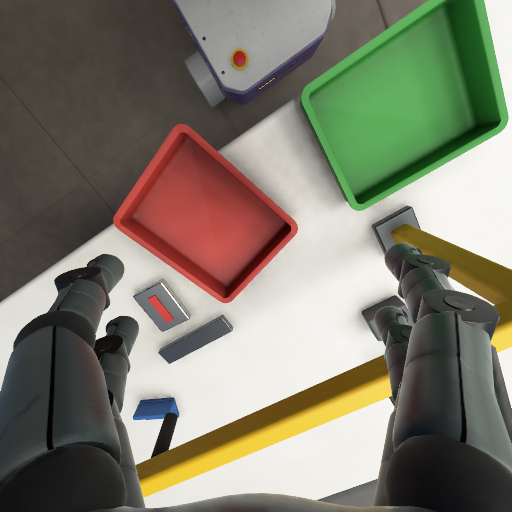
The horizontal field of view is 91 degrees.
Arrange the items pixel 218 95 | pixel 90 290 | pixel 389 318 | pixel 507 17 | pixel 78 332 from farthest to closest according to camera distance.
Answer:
pixel 218 95
pixel 507 17
pixel 389 318
pixel 90 290
pixel 78 332

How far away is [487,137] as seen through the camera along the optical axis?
25.3 cm

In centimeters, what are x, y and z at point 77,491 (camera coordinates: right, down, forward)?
(-2.5, 3.3, 3.5)

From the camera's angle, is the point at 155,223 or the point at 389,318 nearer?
the point at 389,318

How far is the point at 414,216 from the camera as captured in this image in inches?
12.05

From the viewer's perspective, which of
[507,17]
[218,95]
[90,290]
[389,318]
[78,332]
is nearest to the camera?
[78,332]

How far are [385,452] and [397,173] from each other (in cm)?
29.5

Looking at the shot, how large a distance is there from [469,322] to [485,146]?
13.34 inches

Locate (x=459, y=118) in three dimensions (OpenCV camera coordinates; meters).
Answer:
(0.223, -0.151, 0.275)

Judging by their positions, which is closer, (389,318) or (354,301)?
(389,318)

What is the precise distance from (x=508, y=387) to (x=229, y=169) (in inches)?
23.00

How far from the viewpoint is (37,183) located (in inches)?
39.58

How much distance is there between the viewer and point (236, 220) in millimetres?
314

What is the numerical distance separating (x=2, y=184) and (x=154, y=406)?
116.2cm

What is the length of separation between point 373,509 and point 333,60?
1.12m

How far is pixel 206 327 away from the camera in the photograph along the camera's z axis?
0.36 m

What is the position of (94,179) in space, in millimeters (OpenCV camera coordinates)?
(-645, -305, 1002)

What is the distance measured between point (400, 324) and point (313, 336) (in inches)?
10.99

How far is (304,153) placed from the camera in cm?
28.9

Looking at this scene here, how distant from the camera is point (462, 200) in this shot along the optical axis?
1.022 ft

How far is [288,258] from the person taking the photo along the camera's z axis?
0.34 metres

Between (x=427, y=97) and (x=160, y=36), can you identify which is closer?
(x=427, y=97)

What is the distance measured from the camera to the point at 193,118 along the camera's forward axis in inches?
36.50
